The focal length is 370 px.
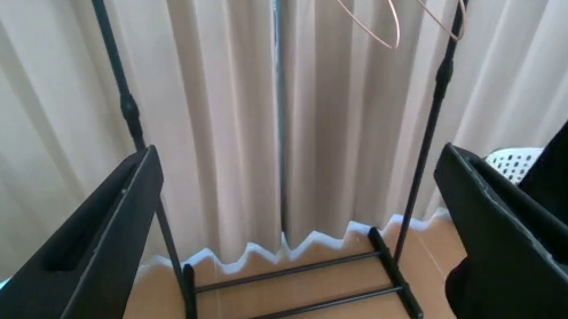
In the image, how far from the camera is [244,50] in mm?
1009

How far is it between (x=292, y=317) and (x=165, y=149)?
2.399 feet

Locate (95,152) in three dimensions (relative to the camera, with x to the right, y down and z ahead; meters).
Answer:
(-0.563, -0.021, 1.106)

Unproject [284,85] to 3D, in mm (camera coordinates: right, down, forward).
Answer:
(1, -206, 1049)

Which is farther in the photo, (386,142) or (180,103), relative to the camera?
(386,142)

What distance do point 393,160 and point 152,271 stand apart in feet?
3.36

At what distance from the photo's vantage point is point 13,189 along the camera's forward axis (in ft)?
3.71

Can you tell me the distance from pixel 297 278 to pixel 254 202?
1.145ft

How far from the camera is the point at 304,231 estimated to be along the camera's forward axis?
4.915 ft

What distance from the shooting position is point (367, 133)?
131.7 centimetres

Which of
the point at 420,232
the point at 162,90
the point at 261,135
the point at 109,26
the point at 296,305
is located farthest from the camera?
the point at 420,232

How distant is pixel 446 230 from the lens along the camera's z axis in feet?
5.29

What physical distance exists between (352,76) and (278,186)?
435 millimetres

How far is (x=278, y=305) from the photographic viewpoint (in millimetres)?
1345

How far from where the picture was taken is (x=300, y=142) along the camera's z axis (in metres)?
1.20

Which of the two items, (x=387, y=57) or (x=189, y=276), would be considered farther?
(x=189, y=276)

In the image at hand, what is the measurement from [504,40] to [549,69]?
231 millimetres

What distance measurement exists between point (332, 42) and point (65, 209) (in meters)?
1.01

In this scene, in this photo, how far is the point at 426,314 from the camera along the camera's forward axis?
130.7 centimetres

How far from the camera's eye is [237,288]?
140.5 centimetres

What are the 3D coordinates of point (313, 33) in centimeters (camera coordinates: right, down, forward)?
(7.8, -34.1, 103.2)

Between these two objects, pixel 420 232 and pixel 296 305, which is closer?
pixel 296 305

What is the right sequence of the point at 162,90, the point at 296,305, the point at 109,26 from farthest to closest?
1. the point at 296,305
2. the point at 162,90
3. the point at 109,26
